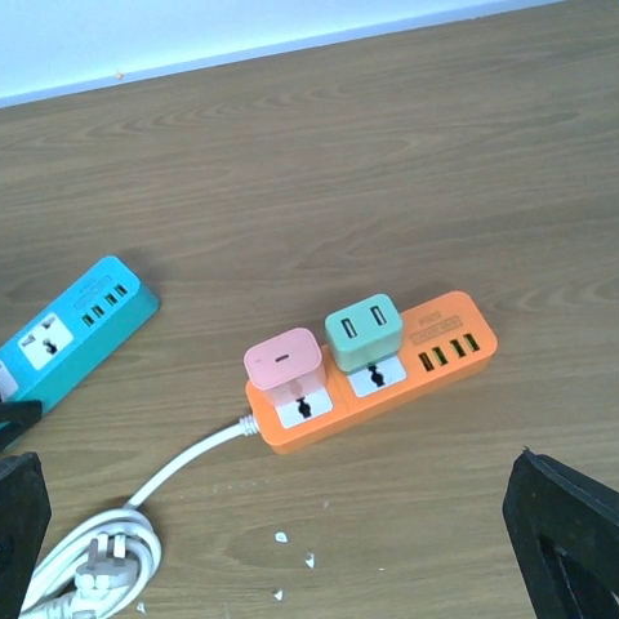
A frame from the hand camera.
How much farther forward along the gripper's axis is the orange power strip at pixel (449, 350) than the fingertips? 20.0 centimetres.
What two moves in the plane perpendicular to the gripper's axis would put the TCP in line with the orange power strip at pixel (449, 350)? 10.8 centimetres right, then 8.9 centimetres down.
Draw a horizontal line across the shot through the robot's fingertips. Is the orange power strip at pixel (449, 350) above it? Yes.
